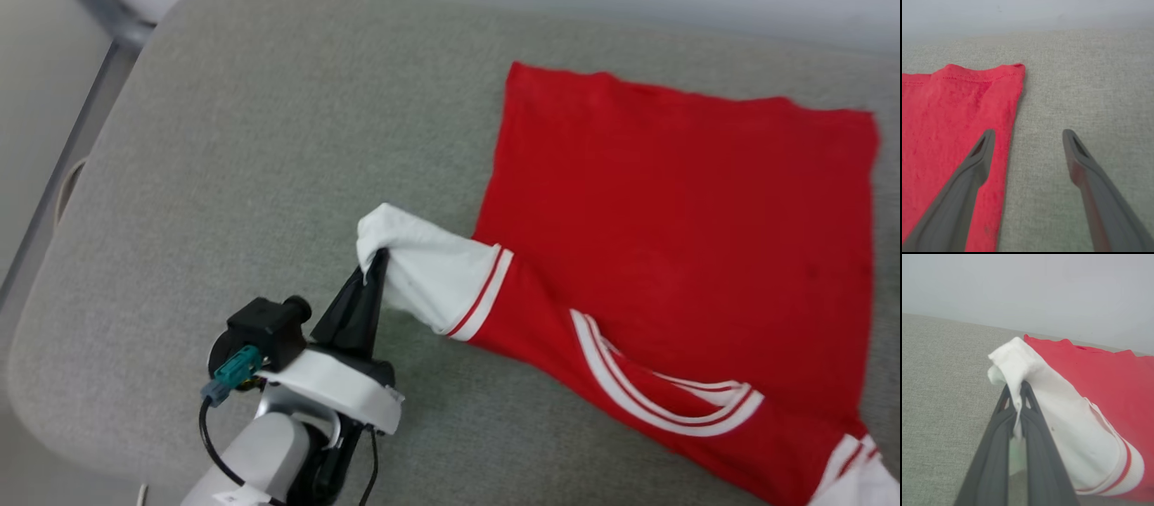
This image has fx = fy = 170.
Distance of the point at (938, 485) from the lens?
0.144 metres
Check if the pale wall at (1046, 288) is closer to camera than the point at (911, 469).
Nope
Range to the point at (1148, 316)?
0.576 metres
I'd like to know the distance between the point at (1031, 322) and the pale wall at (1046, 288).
0.111 metres
